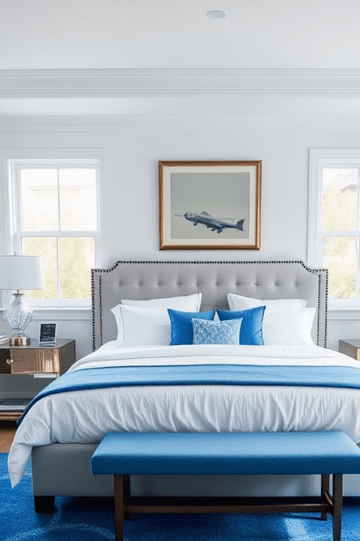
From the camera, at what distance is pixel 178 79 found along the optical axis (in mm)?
5074

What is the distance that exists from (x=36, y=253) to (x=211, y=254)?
159cm

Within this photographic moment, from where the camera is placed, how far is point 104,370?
3.50m

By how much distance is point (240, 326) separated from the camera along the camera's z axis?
4639mm

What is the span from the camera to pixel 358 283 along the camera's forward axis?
526 cm

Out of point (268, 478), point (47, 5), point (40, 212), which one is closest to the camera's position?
point (268, 478)

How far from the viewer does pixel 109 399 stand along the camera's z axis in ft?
10.3

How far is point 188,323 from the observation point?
15.3 feet

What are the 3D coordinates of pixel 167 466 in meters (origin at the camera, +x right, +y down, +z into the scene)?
(-0.06, 0.84, 2.66)

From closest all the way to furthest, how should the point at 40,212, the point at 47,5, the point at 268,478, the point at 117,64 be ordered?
the point at 268,478
the point at 47,5
the point at 117,64
the point at 40,212

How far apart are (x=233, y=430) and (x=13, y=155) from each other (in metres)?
3.64

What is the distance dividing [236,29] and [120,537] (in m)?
3.11

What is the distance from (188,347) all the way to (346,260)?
2329 mm

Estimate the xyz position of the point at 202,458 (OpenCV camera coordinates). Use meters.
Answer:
(0.10, 0.81, 2.65)

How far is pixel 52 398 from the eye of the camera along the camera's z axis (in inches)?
125

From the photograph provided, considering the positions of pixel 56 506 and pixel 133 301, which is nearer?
pixel 56 506

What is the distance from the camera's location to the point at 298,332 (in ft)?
16.1

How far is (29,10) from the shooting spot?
395 centimetres

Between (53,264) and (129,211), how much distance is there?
0.85m

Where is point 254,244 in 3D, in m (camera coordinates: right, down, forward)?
(0.65, -0.21, 5.67)

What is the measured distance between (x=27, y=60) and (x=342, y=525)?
3814 millimetres

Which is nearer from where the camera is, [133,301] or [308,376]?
[308,376]

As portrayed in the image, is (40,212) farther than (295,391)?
Yes
